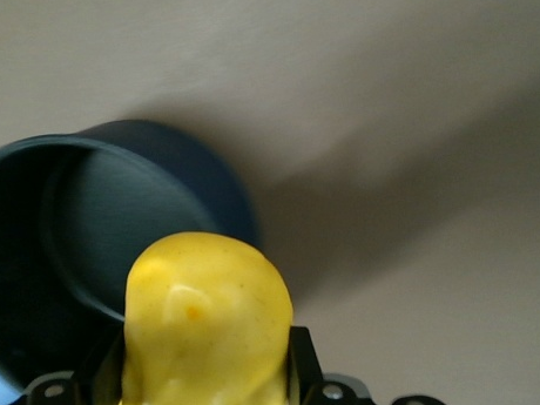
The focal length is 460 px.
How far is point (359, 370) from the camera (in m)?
0.297
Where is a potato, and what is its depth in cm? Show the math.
Pixel: (204, 346)
Edge pixels: (125, 345), (288, 354)
Apparent size = √((288 − 125)² + (354 − 345)²) = 163 px
True size ≈ 5.1 cm
Distance = focal length × true size / apparent size = 460 × 5.1 / 163 = 14.4 cm
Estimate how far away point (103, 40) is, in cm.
27.5
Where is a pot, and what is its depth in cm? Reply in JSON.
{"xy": [85, 241], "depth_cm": 31.3}
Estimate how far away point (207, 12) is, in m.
0.256
